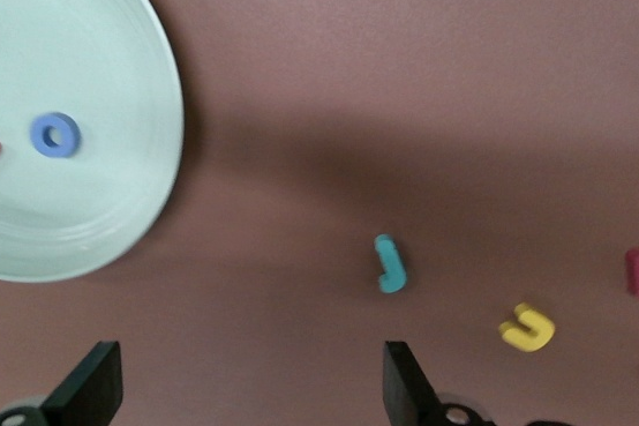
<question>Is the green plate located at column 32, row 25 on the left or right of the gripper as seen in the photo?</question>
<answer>left</answer>
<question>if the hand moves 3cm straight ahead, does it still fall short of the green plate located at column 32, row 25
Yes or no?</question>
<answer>Yes.</answer>
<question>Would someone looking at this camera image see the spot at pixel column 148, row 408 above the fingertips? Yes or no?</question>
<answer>No.</answer>
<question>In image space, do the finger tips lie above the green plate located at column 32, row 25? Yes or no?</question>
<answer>No.</answer>
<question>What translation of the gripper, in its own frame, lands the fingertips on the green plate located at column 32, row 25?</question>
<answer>Left: 11.9cm, up: 13.7cm, forward: 7.8cm.</answer>
